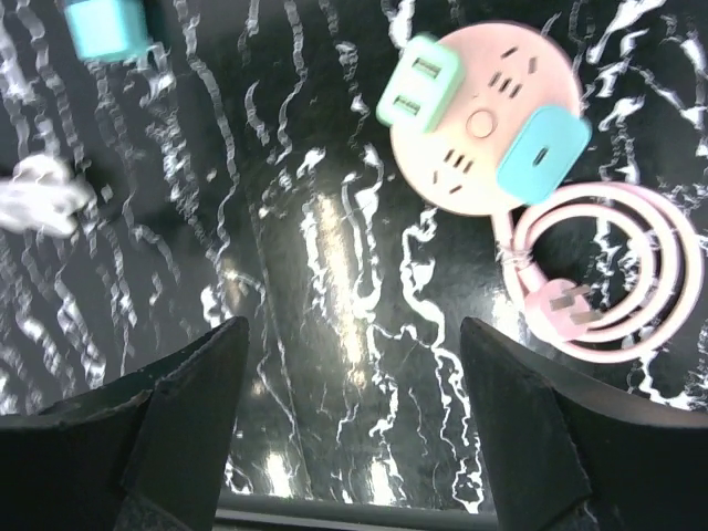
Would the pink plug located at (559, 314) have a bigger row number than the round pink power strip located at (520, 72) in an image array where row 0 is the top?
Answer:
yes
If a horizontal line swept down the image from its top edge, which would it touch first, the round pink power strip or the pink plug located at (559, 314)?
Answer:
the round pink power strip
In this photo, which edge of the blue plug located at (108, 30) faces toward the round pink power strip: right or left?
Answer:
right
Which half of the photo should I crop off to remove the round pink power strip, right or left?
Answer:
right
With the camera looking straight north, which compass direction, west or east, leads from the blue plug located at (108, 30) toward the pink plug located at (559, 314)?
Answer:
east
